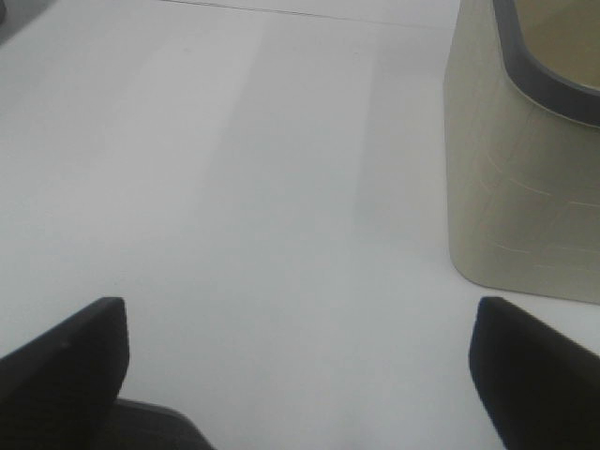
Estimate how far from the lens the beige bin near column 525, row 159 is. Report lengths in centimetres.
29.0 centimetres.

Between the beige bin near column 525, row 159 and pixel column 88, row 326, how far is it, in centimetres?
26.9 centimetres.

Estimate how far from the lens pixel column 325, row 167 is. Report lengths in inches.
19.3 inches.

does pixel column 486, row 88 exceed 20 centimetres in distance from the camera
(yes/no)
Yes.

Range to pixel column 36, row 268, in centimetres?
40.7 centimetres.

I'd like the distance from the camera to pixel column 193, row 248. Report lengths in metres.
0.422 metres.

